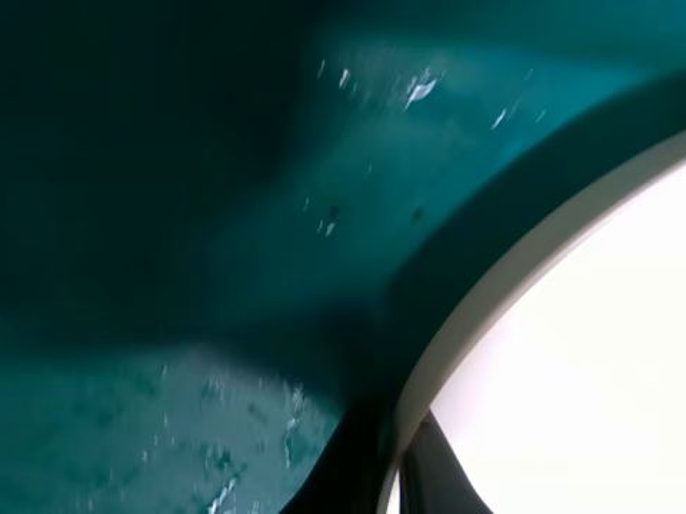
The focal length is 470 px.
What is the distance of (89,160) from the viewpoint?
0.230 ft

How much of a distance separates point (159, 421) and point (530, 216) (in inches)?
3.21

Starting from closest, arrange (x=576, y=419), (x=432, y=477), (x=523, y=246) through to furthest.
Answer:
(x=432, y=477) < (x=523, y=246) < (x=576, y=419)

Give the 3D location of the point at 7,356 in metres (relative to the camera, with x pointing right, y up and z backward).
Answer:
(-0.056, -0.017, -0.082)

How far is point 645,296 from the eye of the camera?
0.095 m

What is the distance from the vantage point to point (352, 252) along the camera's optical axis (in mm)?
83

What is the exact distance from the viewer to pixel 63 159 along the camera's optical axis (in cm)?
7.0

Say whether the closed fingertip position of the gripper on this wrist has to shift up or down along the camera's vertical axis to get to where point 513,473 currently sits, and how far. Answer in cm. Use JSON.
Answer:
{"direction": "down", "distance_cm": 2.2}

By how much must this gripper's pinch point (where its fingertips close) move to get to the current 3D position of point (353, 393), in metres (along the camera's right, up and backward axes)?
(-0.006, 0.005, -0.003)

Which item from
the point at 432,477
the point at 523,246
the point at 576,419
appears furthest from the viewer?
the point at 576,419

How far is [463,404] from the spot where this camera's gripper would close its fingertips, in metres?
0.020

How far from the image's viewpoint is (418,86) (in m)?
0.071

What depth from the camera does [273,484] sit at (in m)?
0.107

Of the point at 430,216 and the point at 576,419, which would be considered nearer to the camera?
the point at 430,216

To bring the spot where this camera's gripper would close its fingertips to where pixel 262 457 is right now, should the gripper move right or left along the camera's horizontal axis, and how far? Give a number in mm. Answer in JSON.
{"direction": "left", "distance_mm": 26}

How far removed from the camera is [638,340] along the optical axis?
10.1 cm

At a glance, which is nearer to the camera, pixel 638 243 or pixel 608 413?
pixel 638 243

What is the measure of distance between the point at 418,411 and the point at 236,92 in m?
0.065

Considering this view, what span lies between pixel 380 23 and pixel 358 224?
0.031 m

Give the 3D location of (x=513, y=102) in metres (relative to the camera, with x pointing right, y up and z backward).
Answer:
(0.028, 0.025, -0.074)

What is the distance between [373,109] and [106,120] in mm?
38

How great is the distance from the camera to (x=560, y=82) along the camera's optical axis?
0.072 metres

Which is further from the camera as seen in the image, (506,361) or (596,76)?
(506,361)

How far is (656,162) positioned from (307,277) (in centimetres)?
6.8

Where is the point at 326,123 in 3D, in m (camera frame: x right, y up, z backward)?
(-0.002, 0.020, -0.072)

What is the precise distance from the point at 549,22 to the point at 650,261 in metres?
0.054

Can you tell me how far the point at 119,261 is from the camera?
0.255 feet
